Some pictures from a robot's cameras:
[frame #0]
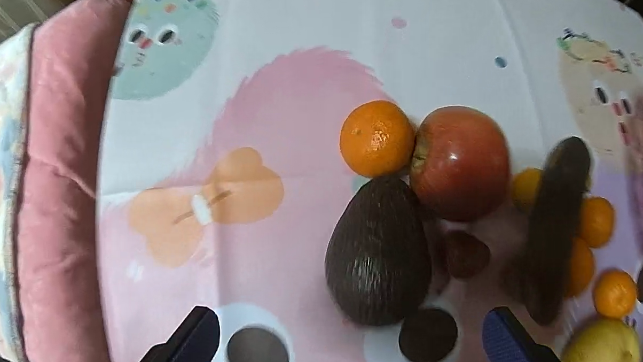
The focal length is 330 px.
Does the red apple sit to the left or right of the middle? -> Right
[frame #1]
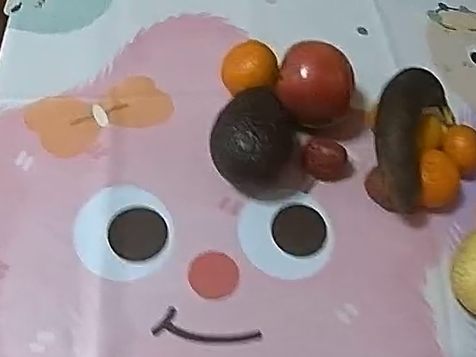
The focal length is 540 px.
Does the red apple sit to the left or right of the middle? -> Right
